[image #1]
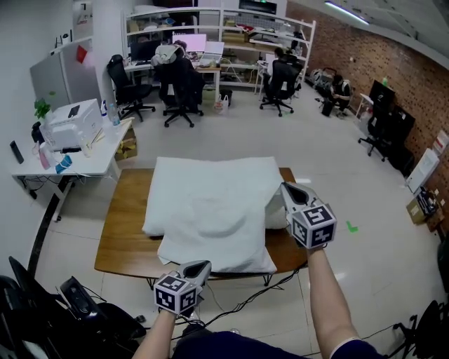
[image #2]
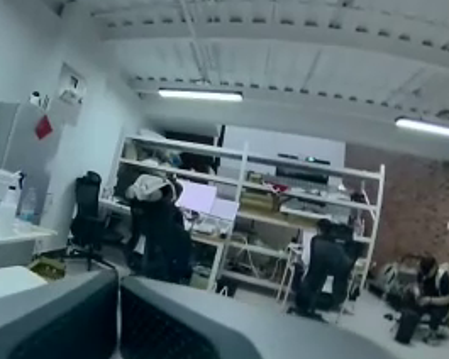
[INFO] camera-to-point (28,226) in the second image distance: 0.96 metres
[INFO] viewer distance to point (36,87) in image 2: 1.88 metres
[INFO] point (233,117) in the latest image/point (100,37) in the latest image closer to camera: point (100,37) in the latest image
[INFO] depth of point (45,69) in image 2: 1.91 metres
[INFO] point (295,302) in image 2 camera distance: 3.10 metres
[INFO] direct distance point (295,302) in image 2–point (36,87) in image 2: 3.74 metres
